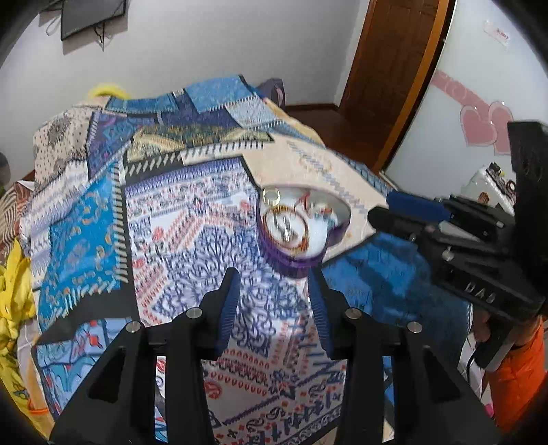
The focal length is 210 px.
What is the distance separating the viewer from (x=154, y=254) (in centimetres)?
18.9

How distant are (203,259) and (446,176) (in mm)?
1186

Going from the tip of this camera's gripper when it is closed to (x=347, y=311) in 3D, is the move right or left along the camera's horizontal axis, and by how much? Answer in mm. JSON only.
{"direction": "right", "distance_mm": 29}

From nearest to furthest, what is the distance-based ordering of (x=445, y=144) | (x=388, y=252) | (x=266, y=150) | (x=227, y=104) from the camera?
(x=388, y=252) < (x=266, y=150) < (x=227, y=104) < (x=445, y=144)

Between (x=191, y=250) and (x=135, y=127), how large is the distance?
43.3cm

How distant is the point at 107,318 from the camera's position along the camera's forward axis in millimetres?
117

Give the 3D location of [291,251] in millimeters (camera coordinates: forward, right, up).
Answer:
(174, 14, -25)

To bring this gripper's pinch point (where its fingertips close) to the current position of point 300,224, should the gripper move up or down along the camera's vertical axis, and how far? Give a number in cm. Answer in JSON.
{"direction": "up", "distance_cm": 3.2}

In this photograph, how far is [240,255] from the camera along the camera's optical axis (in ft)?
0.66

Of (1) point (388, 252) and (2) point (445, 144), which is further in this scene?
(2) point (445, 144)

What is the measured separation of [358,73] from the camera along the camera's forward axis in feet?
4.94

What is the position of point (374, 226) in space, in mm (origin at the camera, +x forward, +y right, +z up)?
(143, 73, -4)

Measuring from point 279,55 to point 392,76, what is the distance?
0.94m

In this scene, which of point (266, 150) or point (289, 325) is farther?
point (266, 150)

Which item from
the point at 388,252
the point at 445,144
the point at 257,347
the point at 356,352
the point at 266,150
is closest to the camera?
the point at 356,352

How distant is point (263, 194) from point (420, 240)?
159 mm

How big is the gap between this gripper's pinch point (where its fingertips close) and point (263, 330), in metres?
0.06

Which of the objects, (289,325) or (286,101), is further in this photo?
(286,101)

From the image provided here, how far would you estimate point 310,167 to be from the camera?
30.1cm

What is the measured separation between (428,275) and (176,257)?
27.5 centimetres

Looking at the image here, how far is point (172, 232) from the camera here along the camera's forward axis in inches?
8.13

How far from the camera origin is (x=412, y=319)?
0.527 ft

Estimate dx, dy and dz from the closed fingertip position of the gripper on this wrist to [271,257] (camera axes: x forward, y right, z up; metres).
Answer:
(0.057, -0.003, 0.002)

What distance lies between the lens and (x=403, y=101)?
49.90 inches

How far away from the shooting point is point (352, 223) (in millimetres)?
239

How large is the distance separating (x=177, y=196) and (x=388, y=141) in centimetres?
119.7

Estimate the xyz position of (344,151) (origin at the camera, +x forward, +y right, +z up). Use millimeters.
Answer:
(1518, 547, 543)
